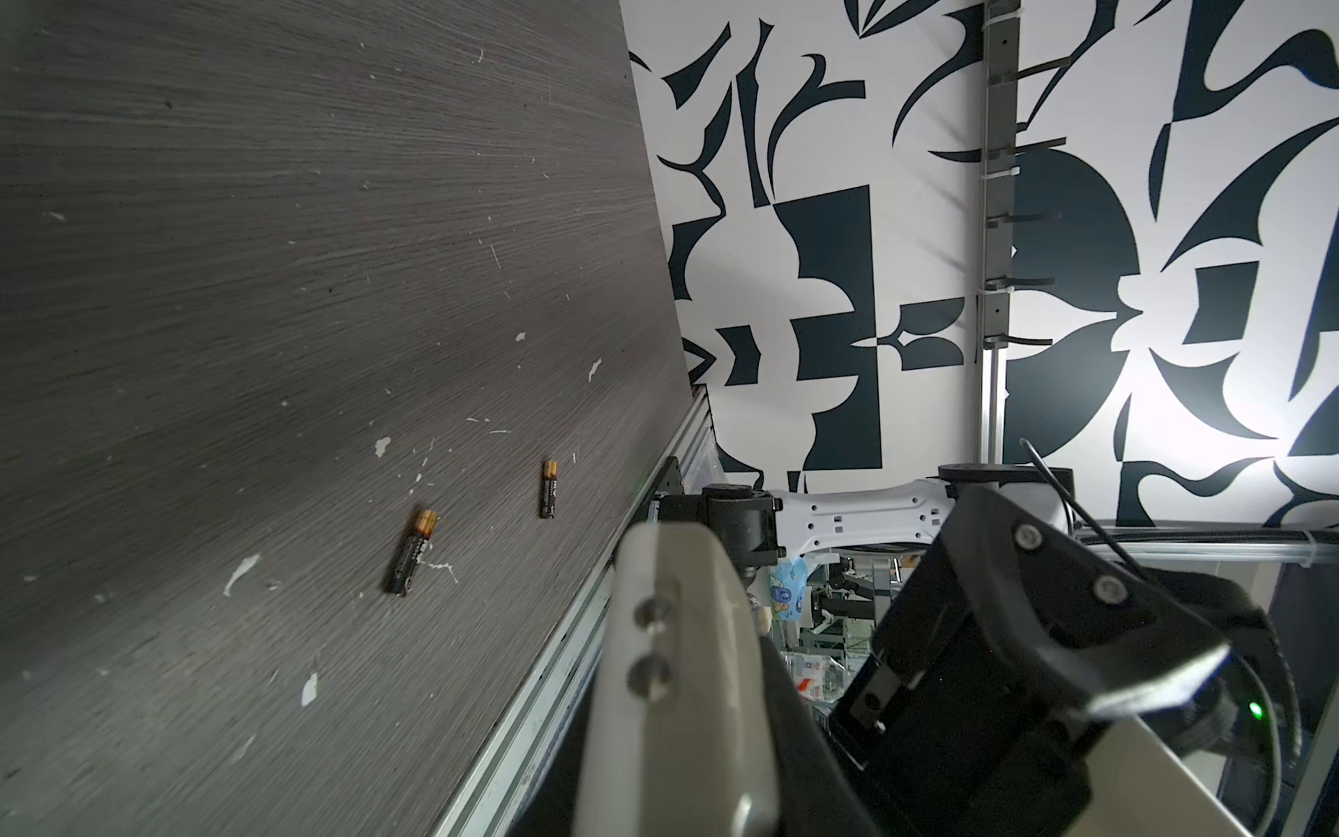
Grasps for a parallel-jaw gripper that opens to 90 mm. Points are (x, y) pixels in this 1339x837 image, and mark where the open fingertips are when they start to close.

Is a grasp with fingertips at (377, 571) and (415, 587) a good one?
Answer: No

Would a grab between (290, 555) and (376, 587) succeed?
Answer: No

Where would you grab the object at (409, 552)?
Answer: [[382, 545], [430, 557]]

